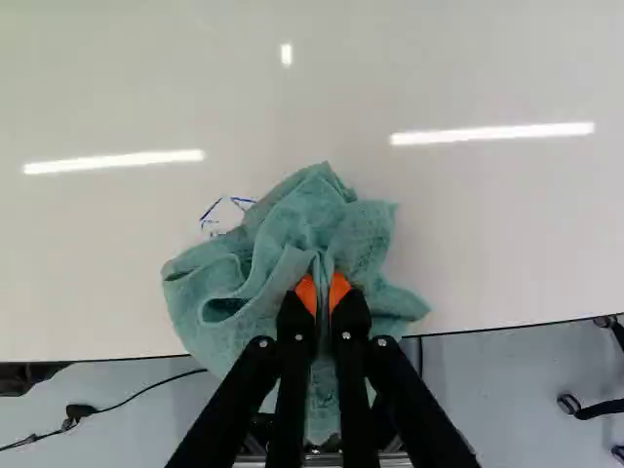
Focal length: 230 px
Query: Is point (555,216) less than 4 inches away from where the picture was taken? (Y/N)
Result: N
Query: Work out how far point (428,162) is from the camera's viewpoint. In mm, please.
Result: 209 millimetres
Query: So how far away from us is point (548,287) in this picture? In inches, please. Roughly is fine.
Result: 8 inches
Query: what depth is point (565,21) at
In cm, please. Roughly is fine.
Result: 21 centimetres
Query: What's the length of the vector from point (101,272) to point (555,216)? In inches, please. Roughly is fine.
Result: 16 inches
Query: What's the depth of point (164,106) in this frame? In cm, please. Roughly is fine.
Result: 22 centimetres
